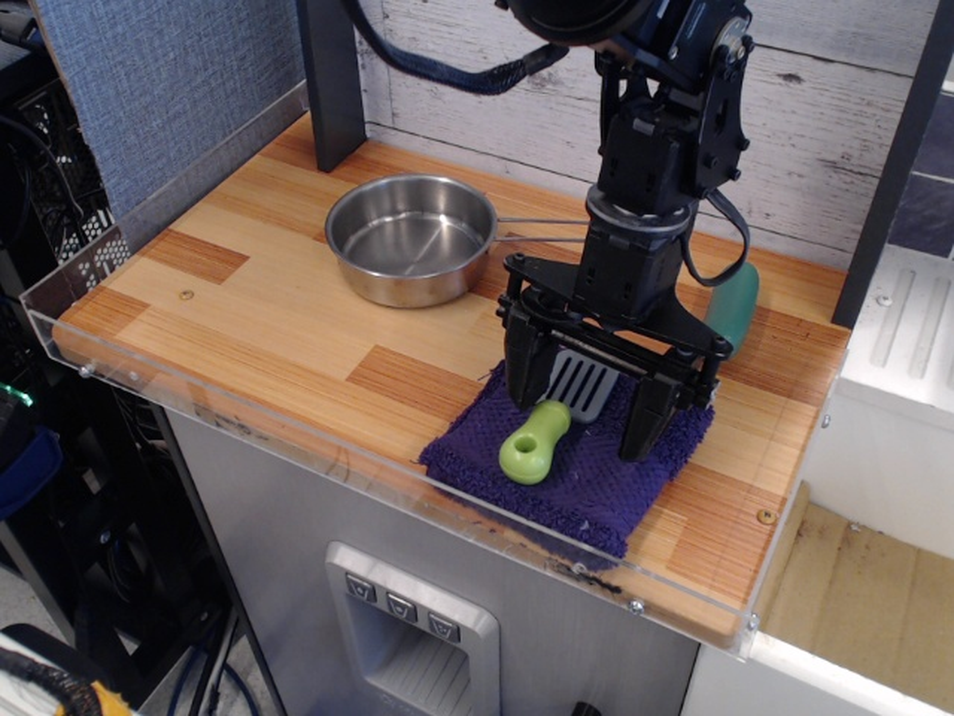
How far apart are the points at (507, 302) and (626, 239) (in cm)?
7.2
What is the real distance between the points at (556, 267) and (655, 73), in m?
0.113
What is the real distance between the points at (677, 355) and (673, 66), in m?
0.125
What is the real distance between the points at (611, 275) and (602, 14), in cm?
13.2
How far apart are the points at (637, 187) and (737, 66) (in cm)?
5.3
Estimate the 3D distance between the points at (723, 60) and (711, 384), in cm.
12.9
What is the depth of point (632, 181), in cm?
33.1
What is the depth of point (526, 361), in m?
0.392
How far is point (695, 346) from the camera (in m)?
0.351
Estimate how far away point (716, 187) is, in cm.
33.9
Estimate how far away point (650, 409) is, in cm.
36.7
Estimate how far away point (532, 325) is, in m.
0.382
